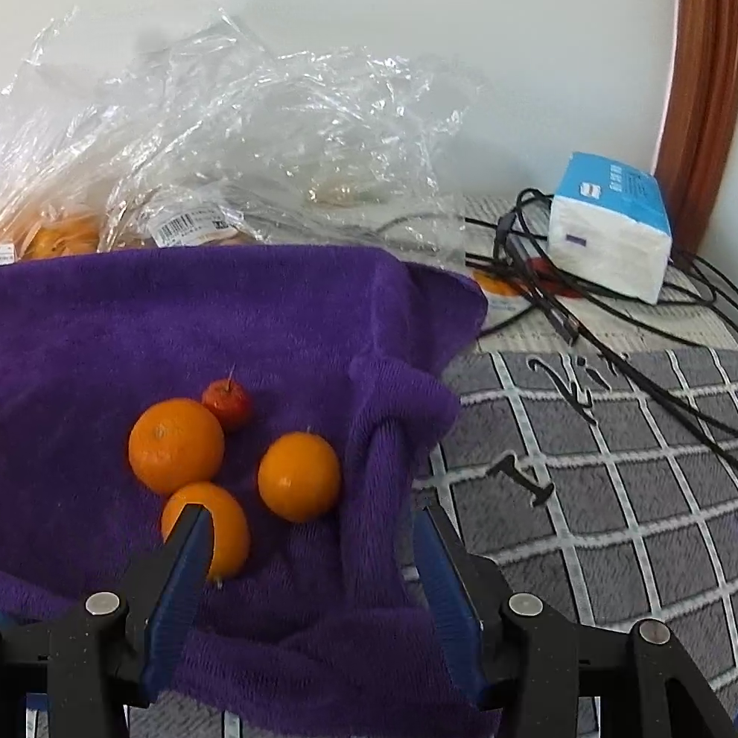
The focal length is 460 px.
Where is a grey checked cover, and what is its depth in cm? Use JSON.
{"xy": [640, 488], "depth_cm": 16.7}
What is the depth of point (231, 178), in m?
0.285
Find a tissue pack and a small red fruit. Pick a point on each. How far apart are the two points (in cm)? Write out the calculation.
Tissue pack: pixel (611, 234), depth ≈ 23.8 cm
Small red fruit: pixel (228, 402), depth ≈ 19.2 cm
Offset in the image plane ≈ 25.2 cm
Depth offset = 23.8 − 19.2 = 4.6 cm
Straight-line distance = √(offset in the image plane² + depth offset²) = √(25.2² + 4.6²) = 25.6 cm
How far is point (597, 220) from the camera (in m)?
0.238
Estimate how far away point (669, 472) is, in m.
0.171
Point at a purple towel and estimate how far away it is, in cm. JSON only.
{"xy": [126, 339], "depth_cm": 25.1}
